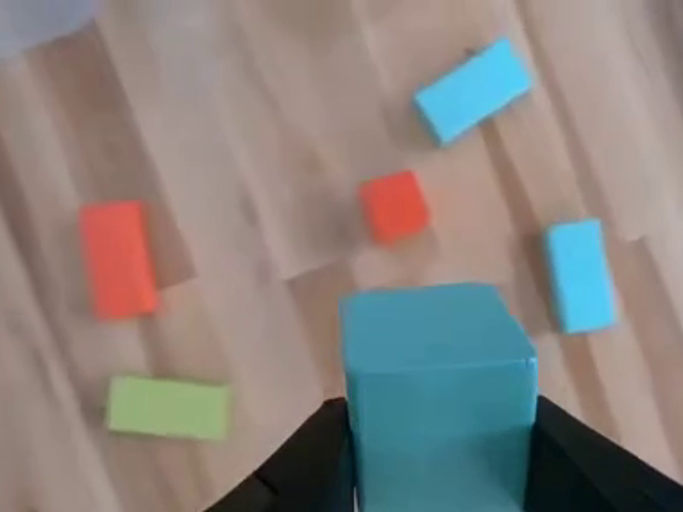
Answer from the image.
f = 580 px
Is the teal block nearer the camera than the small red cube, or is it the reverse?
[A] the small red cube
[B] the teal block
[B] the teal block

Set the gripper width for the small red cube: how wide is it?
[A] 0.033m
[B] 0.053m
[A] 0.033m

